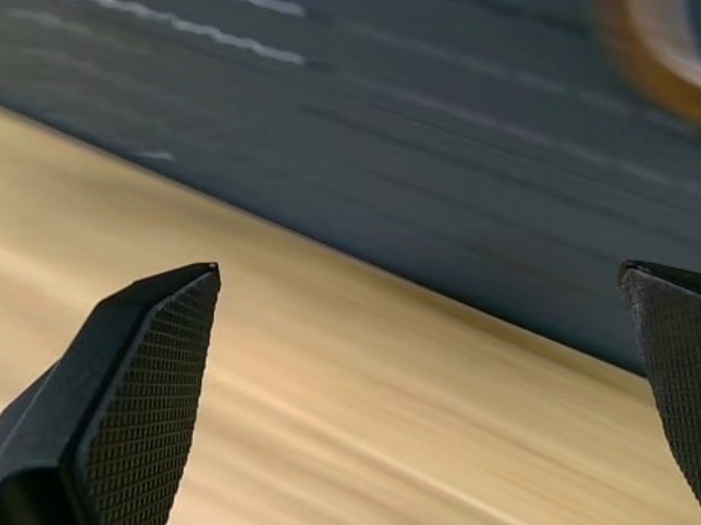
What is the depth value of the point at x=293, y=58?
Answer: 25.4 centimetres.
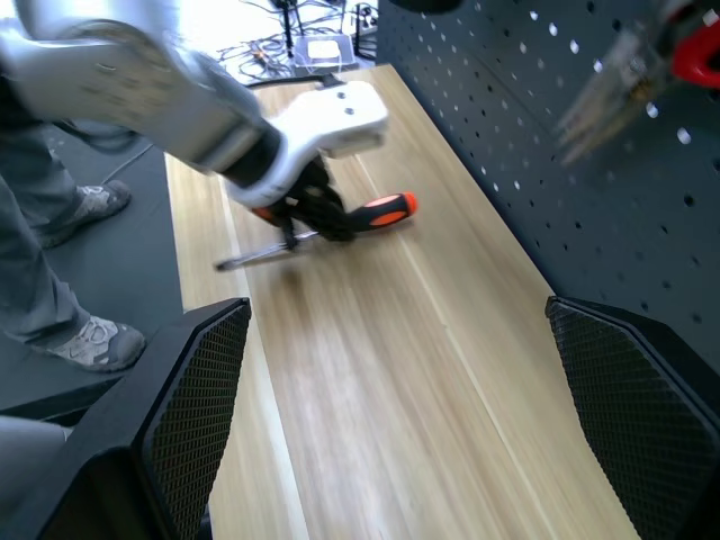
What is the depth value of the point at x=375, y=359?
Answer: 32.2 centimetres.
